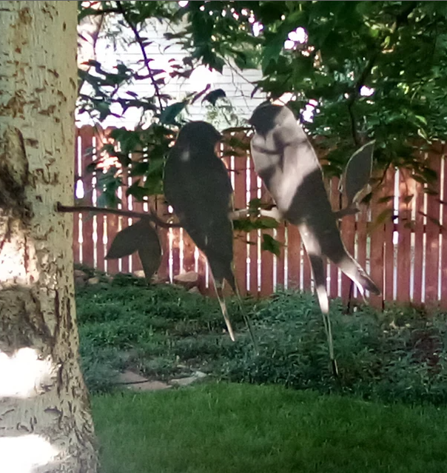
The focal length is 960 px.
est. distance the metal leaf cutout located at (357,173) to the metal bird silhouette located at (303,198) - 4.7 cm
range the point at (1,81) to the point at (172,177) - 17.3 cm
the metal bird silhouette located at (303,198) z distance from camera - 76.0 cm
